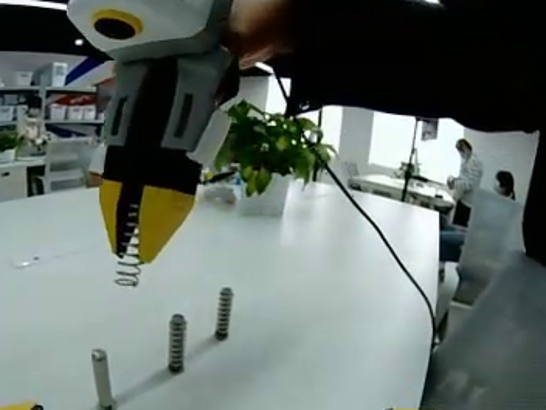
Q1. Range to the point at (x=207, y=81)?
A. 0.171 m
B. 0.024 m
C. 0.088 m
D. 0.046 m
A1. A.

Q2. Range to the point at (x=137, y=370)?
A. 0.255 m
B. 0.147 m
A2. A.

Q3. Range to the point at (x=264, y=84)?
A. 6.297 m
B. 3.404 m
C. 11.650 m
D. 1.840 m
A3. A.

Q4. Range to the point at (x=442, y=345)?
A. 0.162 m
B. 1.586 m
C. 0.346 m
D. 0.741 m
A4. C.

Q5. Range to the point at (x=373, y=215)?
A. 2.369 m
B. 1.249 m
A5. B.

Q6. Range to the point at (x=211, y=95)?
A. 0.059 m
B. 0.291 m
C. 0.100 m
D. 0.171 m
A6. D.

